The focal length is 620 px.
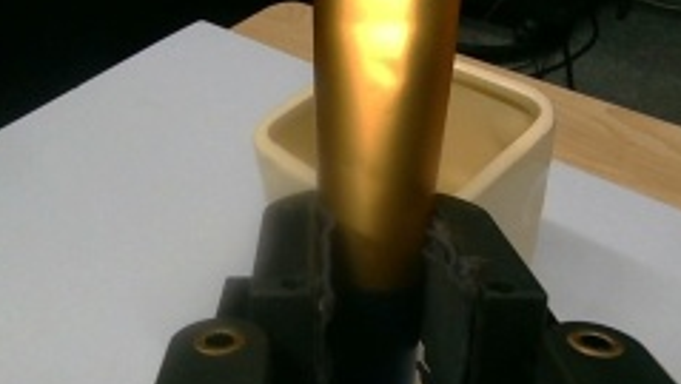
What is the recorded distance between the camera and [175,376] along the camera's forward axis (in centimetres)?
6.4

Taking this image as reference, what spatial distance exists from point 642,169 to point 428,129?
33.1 centimetres

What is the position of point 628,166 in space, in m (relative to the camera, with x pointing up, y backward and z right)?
(0.015, -0.379, 0.171)

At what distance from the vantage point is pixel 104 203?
0.364 meters

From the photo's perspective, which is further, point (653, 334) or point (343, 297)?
point (653, 334)

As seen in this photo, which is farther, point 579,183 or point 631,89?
point 631,89

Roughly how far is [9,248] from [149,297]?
10.1 centimetres

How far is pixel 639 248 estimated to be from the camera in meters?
0.303

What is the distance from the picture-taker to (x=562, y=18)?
62.59 inches

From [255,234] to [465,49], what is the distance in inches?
54.95

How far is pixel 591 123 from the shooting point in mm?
411

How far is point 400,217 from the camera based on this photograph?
9.1 centimetres

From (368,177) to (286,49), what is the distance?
446 mm

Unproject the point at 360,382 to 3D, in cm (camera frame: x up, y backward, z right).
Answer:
(-3.0, -9.5, 0.3)

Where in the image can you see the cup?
(505, 149)

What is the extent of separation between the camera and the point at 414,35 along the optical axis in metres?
0.084

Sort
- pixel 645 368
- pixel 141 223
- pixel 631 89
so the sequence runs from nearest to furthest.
pixel 645 368
pixel 141 223
pixel 631 89

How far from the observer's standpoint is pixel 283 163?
0.203 m
